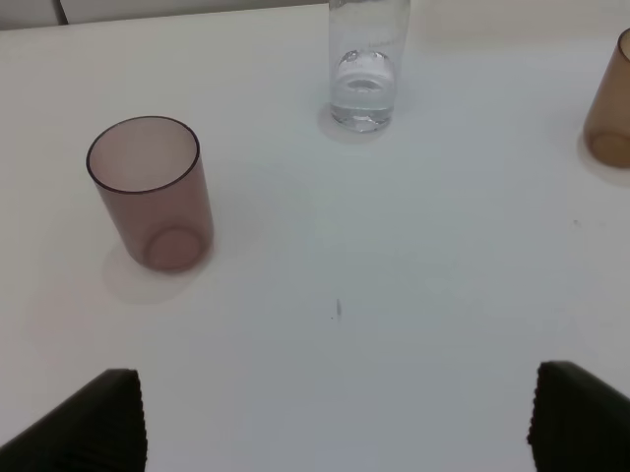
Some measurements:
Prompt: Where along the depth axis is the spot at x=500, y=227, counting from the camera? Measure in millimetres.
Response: I'd estimate 448 mm.

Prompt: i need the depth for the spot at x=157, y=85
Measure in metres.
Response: About 0.564 m.

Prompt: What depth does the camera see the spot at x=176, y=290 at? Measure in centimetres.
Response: About 41.2 cm from the camera.

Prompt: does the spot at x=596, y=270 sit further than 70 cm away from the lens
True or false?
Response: False.

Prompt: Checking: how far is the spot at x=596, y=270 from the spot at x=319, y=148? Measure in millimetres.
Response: It comes to 231 mm.

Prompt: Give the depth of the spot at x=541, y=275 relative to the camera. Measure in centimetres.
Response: That's 41.9 cm.

